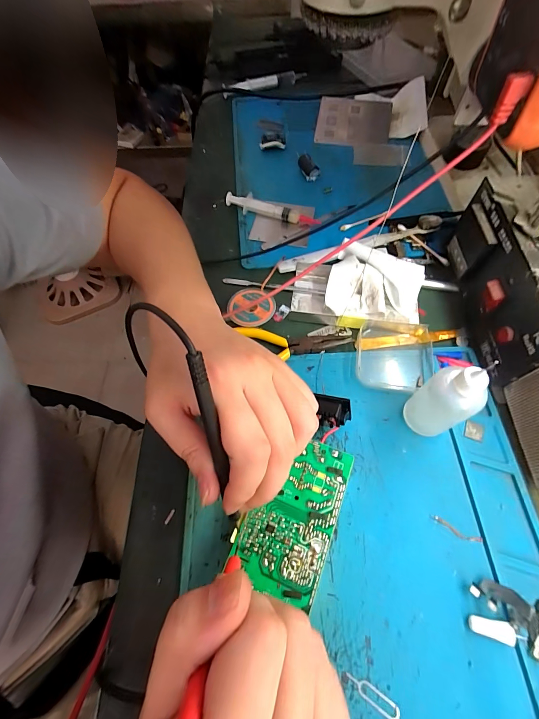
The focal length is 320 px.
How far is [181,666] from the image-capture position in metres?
0.112

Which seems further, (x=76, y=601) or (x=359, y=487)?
(x=76, y=601)

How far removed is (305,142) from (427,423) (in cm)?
41.3

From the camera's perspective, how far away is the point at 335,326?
11.98 inches

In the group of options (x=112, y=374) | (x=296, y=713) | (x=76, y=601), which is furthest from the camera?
(x=112, y=374)

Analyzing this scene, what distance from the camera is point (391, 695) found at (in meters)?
0.184

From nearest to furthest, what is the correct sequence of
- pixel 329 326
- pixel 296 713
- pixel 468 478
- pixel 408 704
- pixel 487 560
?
1. pixel 296 713
2. pixel 408 704
3. pixel 487 560
4. pixel 468 478
5. pixel 329 326

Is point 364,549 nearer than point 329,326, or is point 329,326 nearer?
point 364,549

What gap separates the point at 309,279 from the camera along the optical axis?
13.10 inches

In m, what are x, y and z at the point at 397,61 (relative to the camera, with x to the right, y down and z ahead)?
(0.238, -0.554, 0.587)

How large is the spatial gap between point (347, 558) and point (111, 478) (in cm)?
35.0

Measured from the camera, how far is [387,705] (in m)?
0.183

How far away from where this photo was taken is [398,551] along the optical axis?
218 mm

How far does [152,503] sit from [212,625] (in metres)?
0.143

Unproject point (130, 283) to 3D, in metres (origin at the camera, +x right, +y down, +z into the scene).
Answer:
(-0.547, -0.299, 1.245)

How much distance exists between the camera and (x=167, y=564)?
21.8 cm

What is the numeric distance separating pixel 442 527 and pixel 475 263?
0.714 ft

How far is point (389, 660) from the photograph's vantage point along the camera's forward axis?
0.630ft

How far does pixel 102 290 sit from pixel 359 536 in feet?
4.326

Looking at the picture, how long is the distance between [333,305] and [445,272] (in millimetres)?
126

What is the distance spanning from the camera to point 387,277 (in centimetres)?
30.8

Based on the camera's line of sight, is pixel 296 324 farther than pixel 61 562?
No

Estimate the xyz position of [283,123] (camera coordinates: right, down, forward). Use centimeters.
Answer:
(2.1, -34.2, 45.9)
